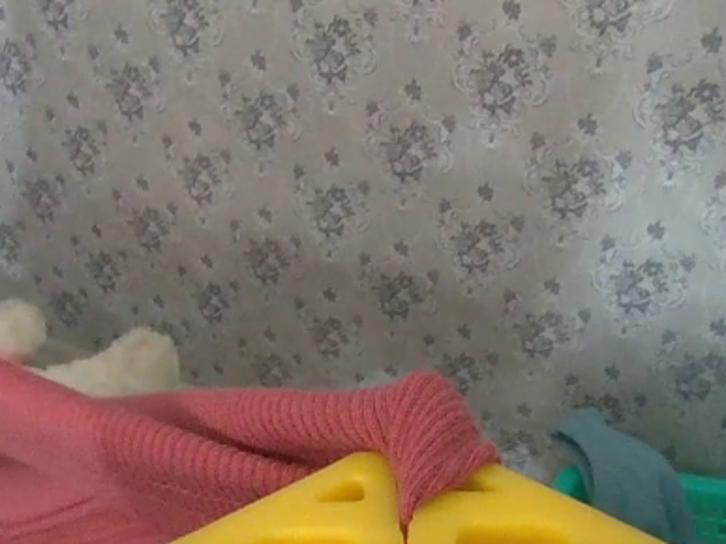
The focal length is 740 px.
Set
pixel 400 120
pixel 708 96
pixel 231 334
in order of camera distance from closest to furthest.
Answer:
pixel 708 96 → pixel 400 120 → pixel 231 334

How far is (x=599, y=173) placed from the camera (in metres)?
0.47

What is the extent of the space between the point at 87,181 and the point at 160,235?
0.08m

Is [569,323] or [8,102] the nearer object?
[569,323]

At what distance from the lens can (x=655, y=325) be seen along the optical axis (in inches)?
20.18

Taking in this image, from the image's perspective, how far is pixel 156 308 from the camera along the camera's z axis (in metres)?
0.71

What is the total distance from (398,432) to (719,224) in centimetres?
43.1

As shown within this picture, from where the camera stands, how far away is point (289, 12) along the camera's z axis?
1.585 ft

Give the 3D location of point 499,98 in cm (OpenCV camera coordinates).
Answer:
(8.8, -11.2, 46.2)

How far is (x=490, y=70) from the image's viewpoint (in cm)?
45.3

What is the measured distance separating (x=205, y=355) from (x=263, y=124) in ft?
0.88

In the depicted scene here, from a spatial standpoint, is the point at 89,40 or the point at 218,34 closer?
the point at 218,34

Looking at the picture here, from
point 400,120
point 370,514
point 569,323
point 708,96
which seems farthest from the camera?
point 569,323

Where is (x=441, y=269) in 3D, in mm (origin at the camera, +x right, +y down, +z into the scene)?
(60, -3, 556)

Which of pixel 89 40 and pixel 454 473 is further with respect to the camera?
pixel 89 40

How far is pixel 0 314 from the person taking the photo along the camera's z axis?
0.65 m

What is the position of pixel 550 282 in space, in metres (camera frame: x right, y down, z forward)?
(0.136, 0.007, 0.526)

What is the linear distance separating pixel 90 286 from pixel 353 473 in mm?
692

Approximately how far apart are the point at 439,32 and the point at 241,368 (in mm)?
389

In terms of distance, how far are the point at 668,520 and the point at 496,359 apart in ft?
0.54

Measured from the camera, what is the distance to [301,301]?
630 mm

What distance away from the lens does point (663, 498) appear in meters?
0.50

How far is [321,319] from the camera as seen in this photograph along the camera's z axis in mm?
634
